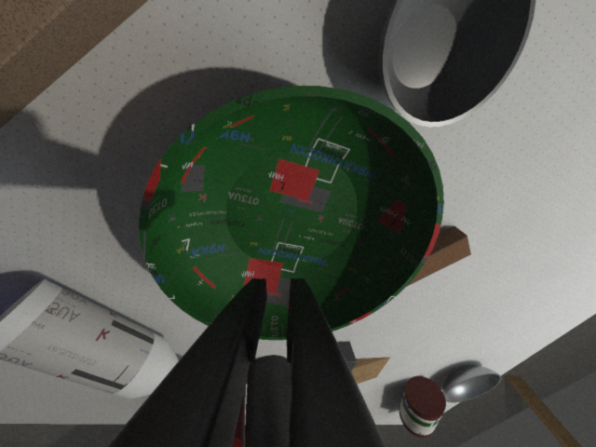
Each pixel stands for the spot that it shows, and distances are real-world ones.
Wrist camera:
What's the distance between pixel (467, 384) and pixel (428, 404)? Approximately 5.7 inches
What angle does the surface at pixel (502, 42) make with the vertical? Approximately 20°
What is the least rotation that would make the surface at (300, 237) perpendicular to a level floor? Approximately 90°
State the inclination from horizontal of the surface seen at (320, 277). Approximately 34°
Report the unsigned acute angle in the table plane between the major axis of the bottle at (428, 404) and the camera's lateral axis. Approximately 83°
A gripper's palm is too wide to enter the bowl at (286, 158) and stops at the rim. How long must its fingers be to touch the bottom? Approximately 2.1 inches
